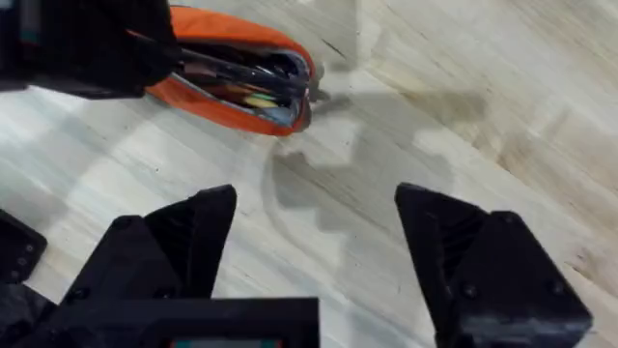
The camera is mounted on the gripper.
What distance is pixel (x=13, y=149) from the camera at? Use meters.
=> I'd estimate 0.415m.
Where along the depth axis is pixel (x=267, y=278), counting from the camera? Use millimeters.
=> About 424mm.
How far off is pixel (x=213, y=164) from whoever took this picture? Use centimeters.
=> The depth is 40.5cm.
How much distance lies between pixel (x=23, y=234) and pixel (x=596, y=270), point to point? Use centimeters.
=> Looks like 66.8cm.
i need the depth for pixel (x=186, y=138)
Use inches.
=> 15.8in.
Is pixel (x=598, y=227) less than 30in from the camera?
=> Yes.
